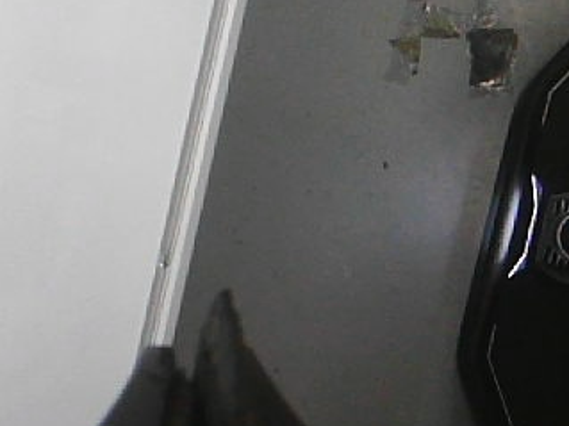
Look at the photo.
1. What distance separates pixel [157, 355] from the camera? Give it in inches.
Approximately 4.3 in.
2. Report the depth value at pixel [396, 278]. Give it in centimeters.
About 101.4 cm from the camera.
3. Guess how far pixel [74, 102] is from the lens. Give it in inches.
11.4 in, roughly.
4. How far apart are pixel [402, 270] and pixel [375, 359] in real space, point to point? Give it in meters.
Around 0.105 m, point to point.
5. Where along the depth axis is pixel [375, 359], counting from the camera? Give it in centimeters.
I'd estimate 100.0 cm.
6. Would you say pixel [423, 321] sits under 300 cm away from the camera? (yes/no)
Yes.
